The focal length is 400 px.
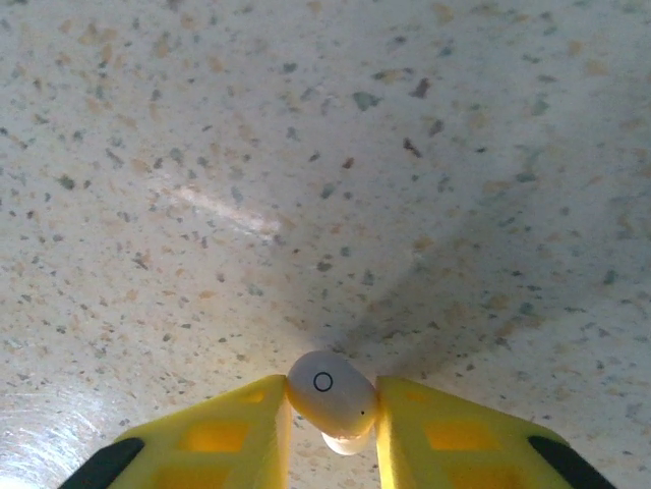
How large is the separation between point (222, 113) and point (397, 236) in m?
0.042

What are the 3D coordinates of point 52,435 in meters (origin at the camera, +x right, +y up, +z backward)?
(-0.095, -0.064, -0.136)

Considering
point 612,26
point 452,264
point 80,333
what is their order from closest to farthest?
1. point 612,26
2. point 452,264
3. point 80,333

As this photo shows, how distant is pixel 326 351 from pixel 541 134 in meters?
0.062

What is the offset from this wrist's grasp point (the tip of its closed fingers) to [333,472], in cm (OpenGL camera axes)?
(0.0, -2.9, -2.0)

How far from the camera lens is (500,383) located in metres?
0.089

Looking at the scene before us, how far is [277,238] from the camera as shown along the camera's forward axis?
0.086 m

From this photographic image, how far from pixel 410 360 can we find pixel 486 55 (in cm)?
6.4

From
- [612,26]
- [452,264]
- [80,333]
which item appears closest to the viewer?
[612,26]

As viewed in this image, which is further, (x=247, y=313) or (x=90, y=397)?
(x=90, y=397)

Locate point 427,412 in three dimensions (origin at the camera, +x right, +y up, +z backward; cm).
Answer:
(1.8, -2.9, -7.1)

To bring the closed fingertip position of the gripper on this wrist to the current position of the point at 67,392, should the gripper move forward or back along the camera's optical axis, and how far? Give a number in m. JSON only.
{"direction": "forward", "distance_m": 0.031}

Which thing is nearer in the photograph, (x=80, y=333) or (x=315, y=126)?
(x=315, y=126)

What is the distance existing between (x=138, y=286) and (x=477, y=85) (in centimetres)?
8.8

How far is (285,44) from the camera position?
0.070 m

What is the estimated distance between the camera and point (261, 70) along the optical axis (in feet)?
0.237

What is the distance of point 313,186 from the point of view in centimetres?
7.9

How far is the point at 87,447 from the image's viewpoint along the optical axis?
134 millimetres

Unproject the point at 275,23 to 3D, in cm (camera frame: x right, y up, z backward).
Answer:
(-0.9, 3.9, -6.9)

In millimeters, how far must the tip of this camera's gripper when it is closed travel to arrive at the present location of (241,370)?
27

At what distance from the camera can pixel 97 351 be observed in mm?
113

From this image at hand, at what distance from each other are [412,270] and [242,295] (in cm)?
4.0

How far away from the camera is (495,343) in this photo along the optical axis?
0.086 m

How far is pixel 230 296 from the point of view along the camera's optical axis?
0.095 metres

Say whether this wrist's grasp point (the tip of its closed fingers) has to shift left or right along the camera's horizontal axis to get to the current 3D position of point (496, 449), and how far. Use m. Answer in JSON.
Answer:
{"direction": "right", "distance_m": 0.025}

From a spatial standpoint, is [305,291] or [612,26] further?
[305,291]

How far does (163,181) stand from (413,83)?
55 millimetres
